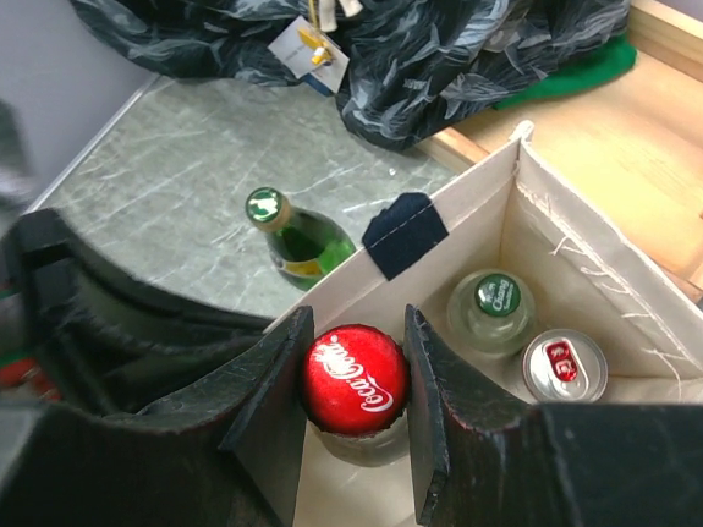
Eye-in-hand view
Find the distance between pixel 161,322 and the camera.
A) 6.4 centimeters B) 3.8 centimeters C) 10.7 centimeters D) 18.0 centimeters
D
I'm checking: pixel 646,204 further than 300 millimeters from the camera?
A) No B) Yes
B
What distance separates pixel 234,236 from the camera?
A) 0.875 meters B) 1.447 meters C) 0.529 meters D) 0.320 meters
C
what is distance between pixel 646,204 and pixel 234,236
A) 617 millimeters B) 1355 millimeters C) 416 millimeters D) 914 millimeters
C
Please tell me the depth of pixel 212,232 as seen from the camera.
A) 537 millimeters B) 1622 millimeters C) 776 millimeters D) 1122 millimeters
A
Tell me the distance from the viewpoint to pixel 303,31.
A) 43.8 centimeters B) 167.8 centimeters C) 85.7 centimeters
A
